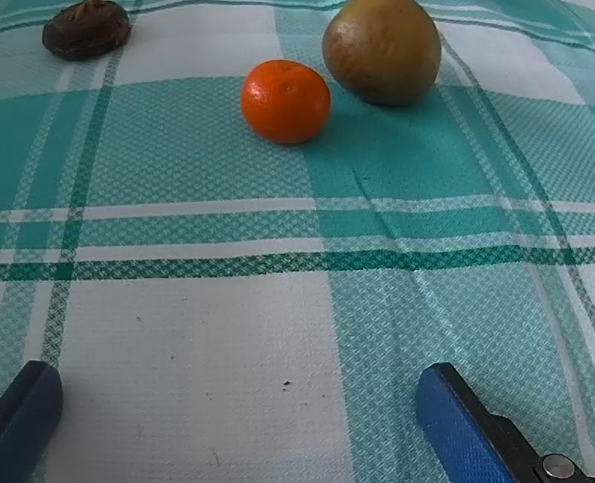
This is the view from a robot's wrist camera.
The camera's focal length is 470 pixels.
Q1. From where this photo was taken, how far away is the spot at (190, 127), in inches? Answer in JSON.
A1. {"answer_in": 6.7}

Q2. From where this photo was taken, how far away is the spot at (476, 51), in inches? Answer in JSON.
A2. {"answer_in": 9.1}

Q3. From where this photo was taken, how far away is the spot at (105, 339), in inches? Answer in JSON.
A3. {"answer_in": 4.6}

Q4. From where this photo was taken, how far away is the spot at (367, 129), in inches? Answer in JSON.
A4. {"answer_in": 7.0}

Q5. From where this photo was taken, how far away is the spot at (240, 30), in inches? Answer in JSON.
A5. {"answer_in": 8.6}

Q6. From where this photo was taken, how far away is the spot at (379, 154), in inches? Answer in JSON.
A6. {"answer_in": 6.7}

